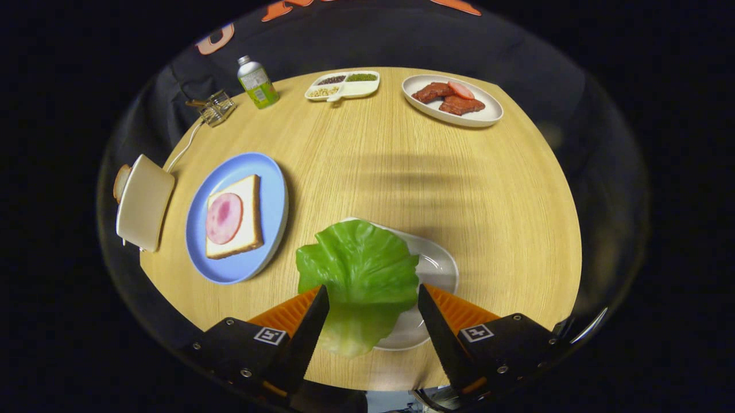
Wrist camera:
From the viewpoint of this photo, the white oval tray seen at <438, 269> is 0.18 m away.
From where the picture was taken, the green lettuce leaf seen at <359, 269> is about 0.15 m away.
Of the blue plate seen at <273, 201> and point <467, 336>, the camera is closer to point <467, 336>.
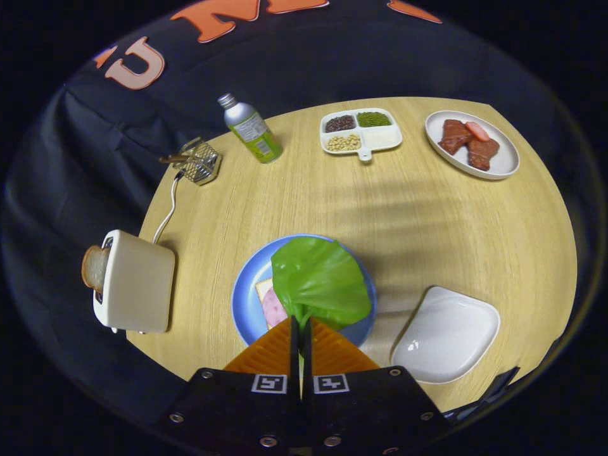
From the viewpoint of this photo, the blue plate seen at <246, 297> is 0.30 m away.
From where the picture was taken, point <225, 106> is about 0.29 m away.
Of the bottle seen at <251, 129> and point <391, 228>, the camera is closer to point <391, 228>.
